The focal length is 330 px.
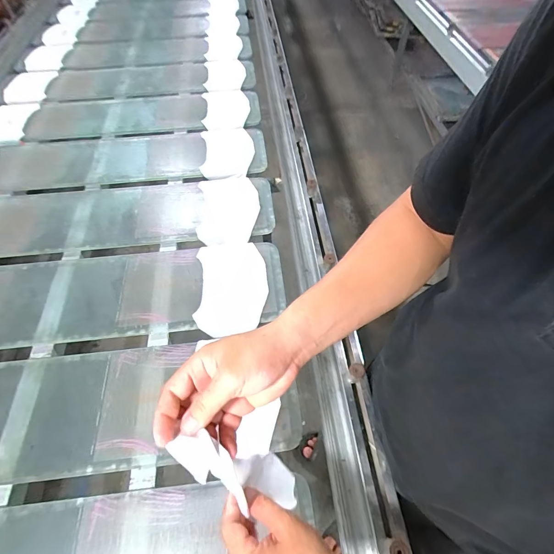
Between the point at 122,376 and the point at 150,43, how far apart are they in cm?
136.6

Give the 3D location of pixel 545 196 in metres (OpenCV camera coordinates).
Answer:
(0.160, -0.048, 0.197)

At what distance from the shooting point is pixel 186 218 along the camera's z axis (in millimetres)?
809

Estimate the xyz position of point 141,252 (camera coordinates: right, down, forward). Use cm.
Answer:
(-31.2, -5.7, 75.9)

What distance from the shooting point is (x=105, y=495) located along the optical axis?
49.3cm

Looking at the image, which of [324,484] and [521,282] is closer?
[521,282]

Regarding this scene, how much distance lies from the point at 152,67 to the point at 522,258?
4.729 ft

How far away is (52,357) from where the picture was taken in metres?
0.618

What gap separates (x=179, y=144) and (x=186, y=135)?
0.176 ft

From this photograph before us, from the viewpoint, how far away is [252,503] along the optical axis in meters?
0.358

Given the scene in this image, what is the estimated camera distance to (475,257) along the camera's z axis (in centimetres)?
25.3

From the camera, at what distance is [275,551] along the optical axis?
308mm

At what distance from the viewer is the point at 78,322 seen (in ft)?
2.140

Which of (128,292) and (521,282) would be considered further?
(128,292)

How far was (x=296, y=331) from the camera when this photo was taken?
31.8 centimetres

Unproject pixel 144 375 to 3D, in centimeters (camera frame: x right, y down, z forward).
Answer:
(-23.8, 17.6, 59.3)

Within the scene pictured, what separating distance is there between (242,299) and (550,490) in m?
0.568

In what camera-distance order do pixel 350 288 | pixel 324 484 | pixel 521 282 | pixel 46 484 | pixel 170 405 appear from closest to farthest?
pixel 521 282
pixel 170 405
pixel 350 288
pixel 46 484
pixel 324 484

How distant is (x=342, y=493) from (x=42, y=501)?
0.445 meters

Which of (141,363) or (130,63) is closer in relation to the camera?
(141,363)

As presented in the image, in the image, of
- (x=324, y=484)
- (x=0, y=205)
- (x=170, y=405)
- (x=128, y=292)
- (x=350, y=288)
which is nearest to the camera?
(x=170, y=405)

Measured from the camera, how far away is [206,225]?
31.50 inches

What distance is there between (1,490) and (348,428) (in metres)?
0.539
